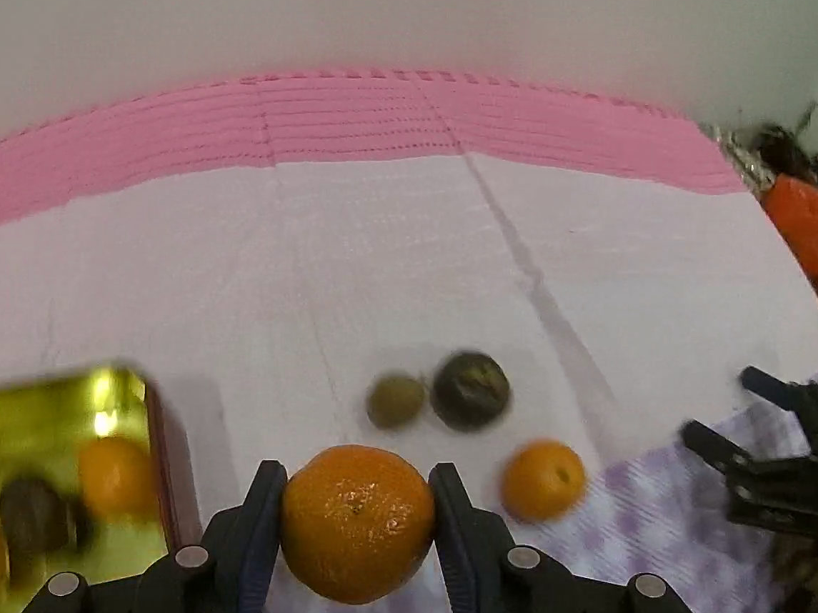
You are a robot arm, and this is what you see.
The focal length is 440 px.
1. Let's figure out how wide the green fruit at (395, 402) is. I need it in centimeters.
2.8 centimeters
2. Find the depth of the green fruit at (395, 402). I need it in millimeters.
191 millimeters
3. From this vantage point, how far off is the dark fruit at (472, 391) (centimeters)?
19.4 centimeters
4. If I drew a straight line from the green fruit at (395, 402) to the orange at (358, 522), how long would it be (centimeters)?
9.9 centimeters
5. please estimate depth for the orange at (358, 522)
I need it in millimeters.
95 millimeters
